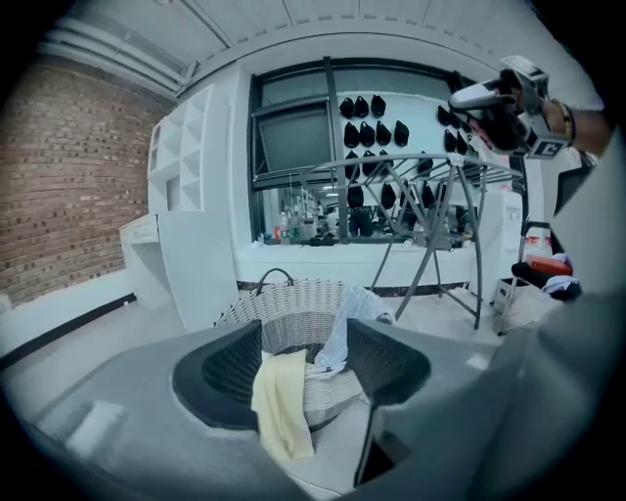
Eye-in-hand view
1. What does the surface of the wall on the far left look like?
It is covered in rows of reddish-brown bricks.
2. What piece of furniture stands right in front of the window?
A folding metal drying rack
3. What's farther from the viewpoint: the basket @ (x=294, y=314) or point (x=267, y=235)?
Point (x=267, y=235)
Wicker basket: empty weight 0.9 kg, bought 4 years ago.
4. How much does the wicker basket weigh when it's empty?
The wicker basket weighs 0.9 kg when empty.
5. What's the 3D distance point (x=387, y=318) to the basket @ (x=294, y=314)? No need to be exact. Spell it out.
Three hundred forty-four millimetres
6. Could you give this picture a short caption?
Laundry basket and drying rack by a window
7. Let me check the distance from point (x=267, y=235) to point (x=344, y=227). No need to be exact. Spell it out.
Eight hundred eighty-nine millimetres
